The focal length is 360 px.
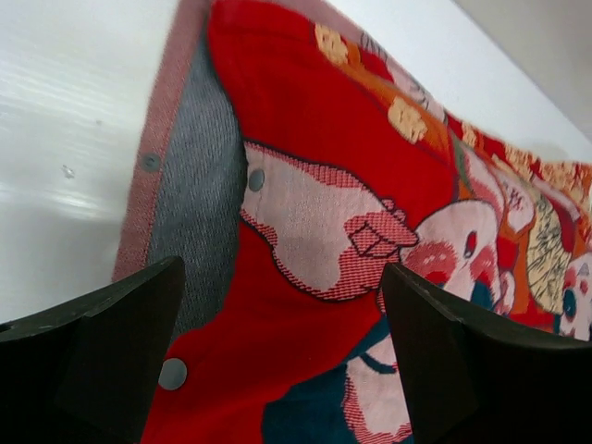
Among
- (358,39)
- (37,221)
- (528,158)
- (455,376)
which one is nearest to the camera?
(455,376)

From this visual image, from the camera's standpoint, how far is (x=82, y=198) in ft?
0.662

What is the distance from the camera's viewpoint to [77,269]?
0.204m

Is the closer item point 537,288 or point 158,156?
point 158,156

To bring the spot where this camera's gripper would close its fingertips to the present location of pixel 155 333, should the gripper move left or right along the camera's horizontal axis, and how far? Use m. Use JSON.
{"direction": "left", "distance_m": 0.042}

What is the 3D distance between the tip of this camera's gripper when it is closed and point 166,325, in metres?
0.049

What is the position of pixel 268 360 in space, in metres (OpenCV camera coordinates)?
(-0.015, 0.075, 0.201)

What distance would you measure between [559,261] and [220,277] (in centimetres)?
38.0

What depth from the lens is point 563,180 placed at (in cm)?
50.9

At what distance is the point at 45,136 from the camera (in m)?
0.189

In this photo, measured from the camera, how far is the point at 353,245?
0.668 feet

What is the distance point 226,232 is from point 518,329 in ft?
0.637

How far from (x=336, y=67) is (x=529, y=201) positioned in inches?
9.46

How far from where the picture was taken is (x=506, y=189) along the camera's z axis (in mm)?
316

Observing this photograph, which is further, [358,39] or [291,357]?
[358,39]

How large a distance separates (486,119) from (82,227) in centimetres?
46.4

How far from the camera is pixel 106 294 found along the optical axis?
3.98 inches

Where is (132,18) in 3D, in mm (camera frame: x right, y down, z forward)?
(-94, -120, 208)

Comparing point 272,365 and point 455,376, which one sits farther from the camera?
point 272,365

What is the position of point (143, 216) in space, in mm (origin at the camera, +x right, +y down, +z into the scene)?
(-93, -5, 222)

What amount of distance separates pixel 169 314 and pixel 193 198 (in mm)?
114

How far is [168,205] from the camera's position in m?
0.229

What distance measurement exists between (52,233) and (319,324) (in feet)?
0.503

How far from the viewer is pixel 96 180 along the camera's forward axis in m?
0.205

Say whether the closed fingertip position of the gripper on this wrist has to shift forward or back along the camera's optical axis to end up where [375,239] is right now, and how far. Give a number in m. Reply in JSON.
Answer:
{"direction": "forward", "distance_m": 0.057}

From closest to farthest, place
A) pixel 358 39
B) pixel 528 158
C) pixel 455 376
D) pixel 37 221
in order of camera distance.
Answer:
1. pixel 455 376
2. pixel 37 221
3. pixel 358 39
4. pixel 528 158

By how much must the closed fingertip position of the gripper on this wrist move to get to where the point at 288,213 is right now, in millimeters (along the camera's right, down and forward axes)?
(1, -24, 62)
